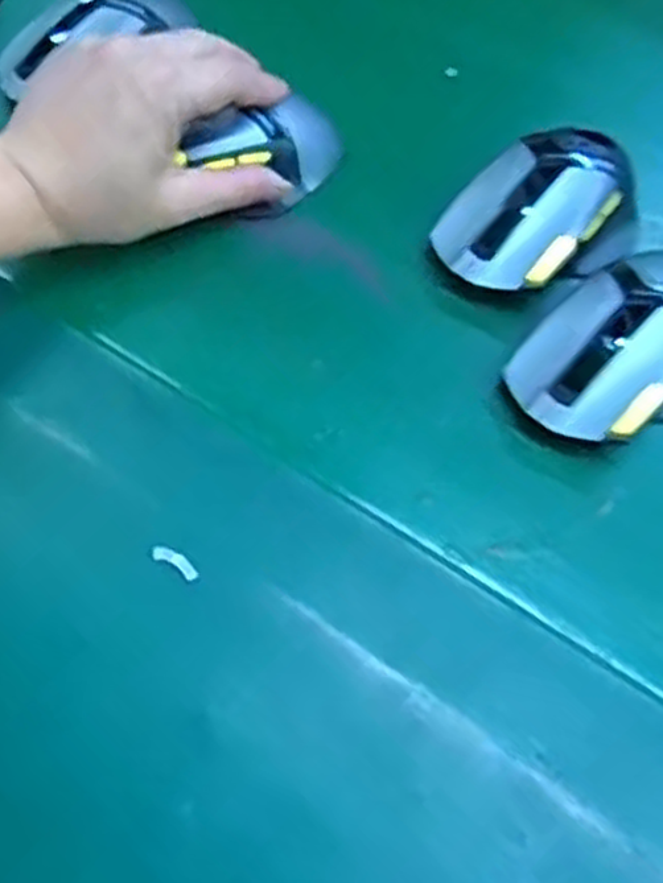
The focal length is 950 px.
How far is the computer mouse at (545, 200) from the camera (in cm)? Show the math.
Opposite edges: (428, 235), (635, 233)
Physical size ≈ 10.0 cm
Size in pixels = √((635 − 428)² + (235 − 233)²) = 207 px
Distance = focal length × physical size / size in pixels = 950 × 10.0 / 207 = 45.9 cm
